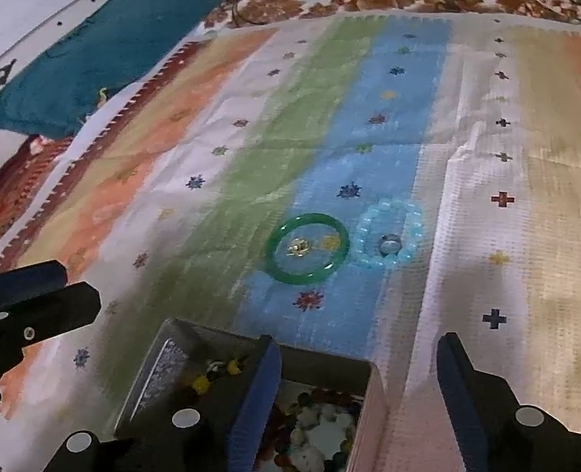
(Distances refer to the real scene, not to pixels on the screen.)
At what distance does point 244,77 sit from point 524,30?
1.537 feet

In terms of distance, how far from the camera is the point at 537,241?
0.25 m

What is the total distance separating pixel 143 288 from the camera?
347mm

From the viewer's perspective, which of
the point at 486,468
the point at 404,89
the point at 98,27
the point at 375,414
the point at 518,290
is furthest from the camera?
the point at 98,27

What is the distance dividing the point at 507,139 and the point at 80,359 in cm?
47.0

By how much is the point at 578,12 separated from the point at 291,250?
27.49 inches

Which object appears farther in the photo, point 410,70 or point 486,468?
point 410,70

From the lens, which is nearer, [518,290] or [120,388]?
[518,290]

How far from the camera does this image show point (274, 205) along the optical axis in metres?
0.38

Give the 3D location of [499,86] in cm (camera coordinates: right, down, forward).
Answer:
(24.7, -19.0, 39.3)

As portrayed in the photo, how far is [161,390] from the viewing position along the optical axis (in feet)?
0.75

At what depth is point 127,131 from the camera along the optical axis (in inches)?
23.79

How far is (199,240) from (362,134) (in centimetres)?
20.4

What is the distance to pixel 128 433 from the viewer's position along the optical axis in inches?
7.76

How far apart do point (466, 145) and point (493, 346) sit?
0.691ft

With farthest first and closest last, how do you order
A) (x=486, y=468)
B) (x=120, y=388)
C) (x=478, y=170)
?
(x=478, y=170) > (x=120, y=388) > (x=486, y=468)

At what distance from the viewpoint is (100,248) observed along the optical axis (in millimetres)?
416

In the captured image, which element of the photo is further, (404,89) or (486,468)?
(404,89)

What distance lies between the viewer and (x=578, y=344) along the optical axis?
19.6 cm

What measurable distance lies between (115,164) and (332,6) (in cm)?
53.6

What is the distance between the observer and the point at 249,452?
7.5cm

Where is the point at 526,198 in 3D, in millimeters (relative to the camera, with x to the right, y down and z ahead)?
(198, -35, 280)

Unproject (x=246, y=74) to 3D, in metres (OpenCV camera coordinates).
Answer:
(-0.080, -0.261, 0.584)
